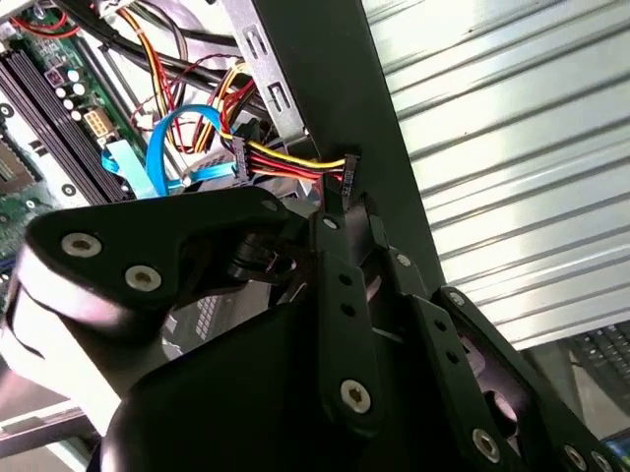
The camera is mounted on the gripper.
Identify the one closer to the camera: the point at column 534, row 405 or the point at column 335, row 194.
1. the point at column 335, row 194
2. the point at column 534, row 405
2.
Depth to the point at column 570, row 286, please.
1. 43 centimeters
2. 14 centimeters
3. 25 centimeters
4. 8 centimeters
1.
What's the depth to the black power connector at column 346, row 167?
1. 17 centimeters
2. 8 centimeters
1.
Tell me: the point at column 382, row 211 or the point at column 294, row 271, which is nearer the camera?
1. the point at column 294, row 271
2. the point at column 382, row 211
1.
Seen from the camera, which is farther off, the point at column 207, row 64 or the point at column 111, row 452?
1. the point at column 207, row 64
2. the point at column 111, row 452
1.
